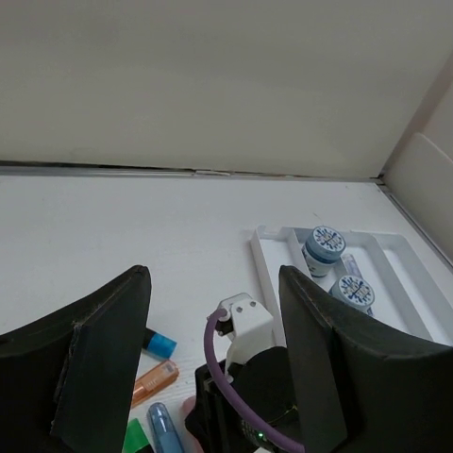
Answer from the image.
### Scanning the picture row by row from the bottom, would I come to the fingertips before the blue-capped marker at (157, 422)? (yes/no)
no

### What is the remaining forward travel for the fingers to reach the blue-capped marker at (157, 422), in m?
0.014 metres

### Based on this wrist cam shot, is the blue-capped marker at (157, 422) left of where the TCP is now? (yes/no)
yes

